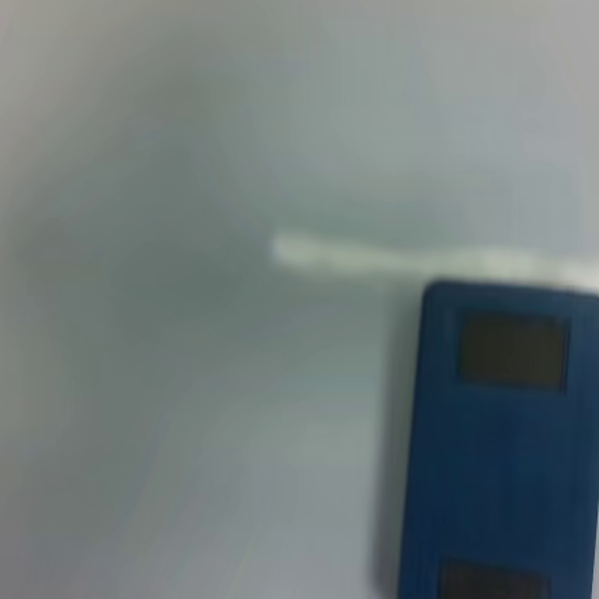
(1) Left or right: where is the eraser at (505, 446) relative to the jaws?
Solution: right
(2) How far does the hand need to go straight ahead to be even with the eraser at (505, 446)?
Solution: 10.9 centimeters
